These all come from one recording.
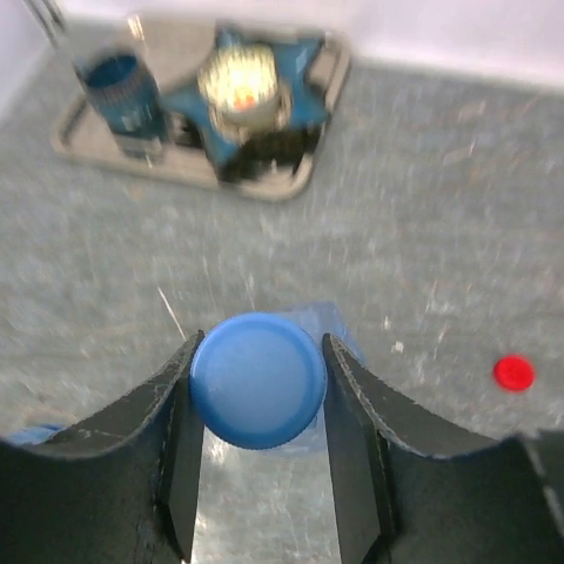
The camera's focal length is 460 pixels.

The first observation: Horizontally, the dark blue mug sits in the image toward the left.
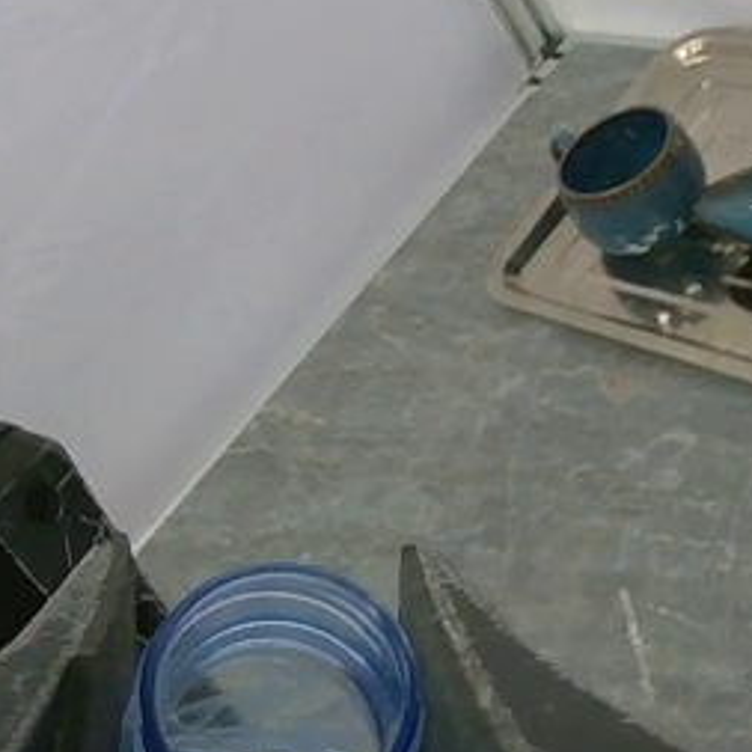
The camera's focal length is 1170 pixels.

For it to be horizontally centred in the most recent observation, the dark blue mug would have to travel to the left.
